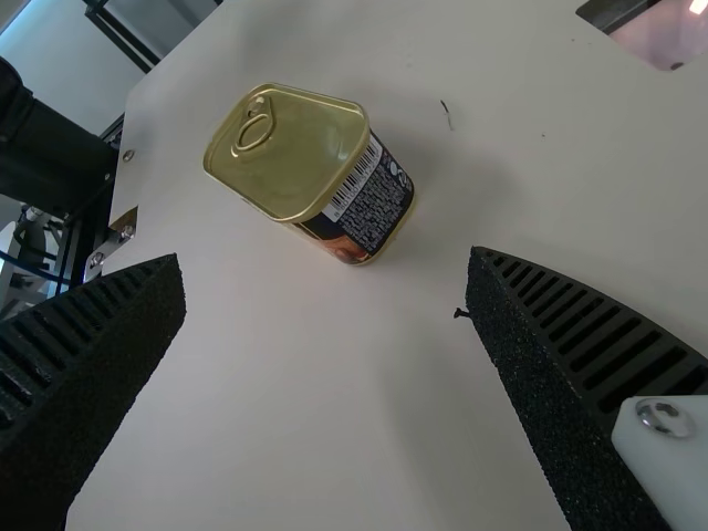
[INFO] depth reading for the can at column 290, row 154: 19.0 centimeters
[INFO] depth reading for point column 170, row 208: 33.5 centimeters
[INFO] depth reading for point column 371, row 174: 17.3 centimeters
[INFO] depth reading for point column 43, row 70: 239.1 centimeters
